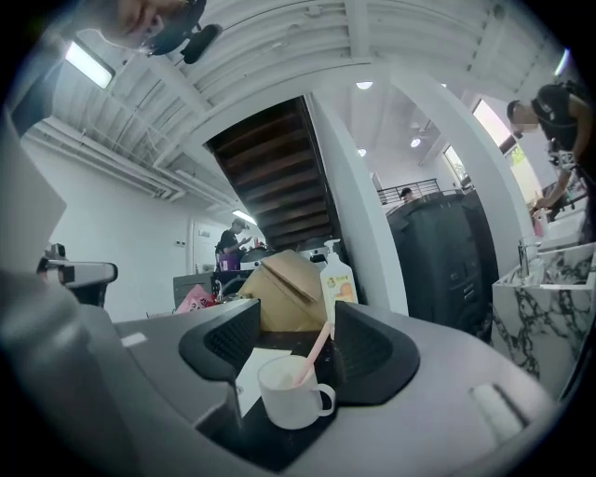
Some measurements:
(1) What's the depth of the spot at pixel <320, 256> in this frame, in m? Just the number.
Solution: 1.5
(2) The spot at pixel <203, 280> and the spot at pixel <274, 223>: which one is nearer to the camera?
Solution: spot at pixel <203, 280>
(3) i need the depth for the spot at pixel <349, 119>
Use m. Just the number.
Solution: 4.0
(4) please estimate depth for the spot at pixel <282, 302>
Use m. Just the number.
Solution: 0.5
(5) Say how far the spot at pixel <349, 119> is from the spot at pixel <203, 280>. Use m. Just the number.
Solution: 6.0
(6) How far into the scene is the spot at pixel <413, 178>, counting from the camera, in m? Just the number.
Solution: 5.4
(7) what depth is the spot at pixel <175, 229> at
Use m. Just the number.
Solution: 2.1
